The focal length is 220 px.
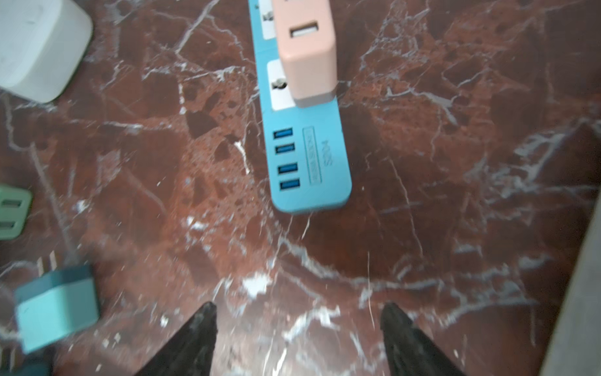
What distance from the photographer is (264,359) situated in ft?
0.502

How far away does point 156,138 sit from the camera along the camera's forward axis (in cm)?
19.1

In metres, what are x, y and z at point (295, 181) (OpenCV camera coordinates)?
(-0.003, -0.004, 0.138)

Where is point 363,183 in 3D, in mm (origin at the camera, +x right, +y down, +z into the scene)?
(45, -3, 159)

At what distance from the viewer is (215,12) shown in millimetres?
200

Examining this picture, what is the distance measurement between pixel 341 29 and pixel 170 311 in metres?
0.247

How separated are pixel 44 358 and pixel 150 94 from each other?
0.227 metres

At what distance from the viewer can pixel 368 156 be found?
0.529 feet

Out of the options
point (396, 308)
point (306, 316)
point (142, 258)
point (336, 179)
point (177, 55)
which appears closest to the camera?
point (396, 308)

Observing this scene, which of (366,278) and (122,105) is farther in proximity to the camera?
(122,105)

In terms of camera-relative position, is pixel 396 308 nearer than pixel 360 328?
Yes

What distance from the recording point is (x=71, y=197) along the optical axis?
0.197m

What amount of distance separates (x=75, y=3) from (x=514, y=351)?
1.538 ft

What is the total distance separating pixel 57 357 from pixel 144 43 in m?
0.267

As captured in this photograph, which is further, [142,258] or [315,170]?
[142,258]

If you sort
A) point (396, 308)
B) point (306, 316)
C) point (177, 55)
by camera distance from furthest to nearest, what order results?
point (177, 55) > point (306, 316) > point (396, 308)

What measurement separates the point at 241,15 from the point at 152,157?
0.141 m

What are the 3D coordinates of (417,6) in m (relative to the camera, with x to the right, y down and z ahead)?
(0.090, -0.130, 0.171)

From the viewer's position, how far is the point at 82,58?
8.55 inches

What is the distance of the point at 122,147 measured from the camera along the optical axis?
0.195 metres

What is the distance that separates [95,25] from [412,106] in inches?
12.41

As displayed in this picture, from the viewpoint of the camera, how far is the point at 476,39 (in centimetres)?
16.1

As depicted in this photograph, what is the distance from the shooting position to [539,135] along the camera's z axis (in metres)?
0.147
